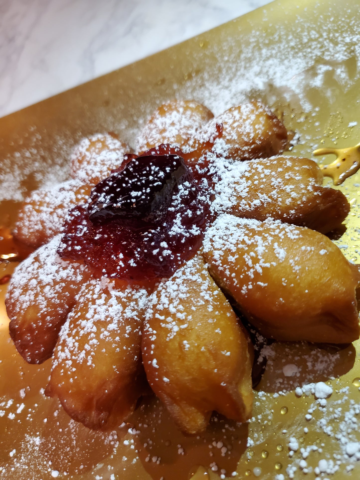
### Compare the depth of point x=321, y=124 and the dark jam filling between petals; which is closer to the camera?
the dark jam filling between petals

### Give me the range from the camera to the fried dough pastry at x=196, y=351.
about 161 mm

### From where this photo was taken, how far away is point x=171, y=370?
about 164 mm

